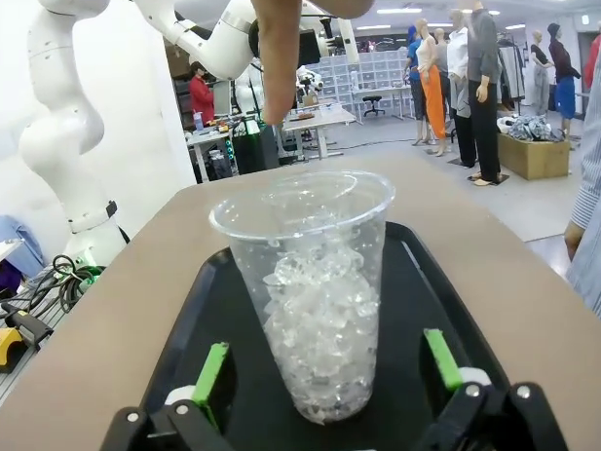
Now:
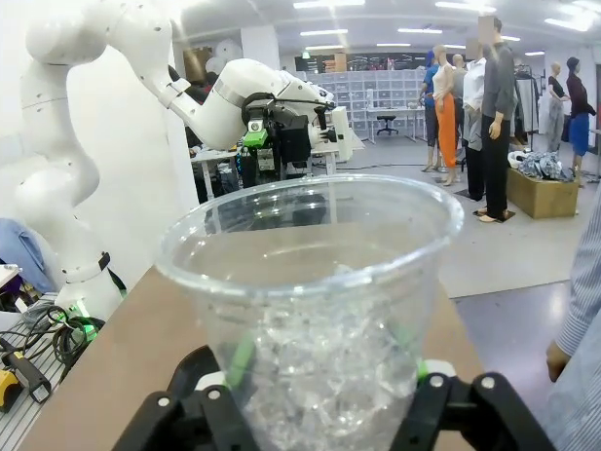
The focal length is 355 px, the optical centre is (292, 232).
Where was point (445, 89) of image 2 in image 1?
[429, 61]
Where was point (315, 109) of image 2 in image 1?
[320, 21]
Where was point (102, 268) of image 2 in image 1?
[110, 215]
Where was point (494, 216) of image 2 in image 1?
[488, 180]
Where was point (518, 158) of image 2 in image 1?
[507, 123]
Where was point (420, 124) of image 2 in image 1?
[406, 103]
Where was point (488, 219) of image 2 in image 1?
[483, 183]
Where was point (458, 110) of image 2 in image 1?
[444, 82]
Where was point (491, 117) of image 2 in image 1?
[477, 81]
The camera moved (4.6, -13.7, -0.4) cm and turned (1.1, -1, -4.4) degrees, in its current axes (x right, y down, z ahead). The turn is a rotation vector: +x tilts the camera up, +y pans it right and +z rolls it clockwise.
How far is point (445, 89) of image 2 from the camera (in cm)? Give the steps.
Same point in image 1: (429, 61)
Lens distortion: too large to triangulate
Depth by eye ~ 378.7 cm
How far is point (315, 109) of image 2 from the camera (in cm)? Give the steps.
Same point in image 1: (320, 21)
Lens distortion: too large to triangulate
Depth by eye ~ 51.6 cm
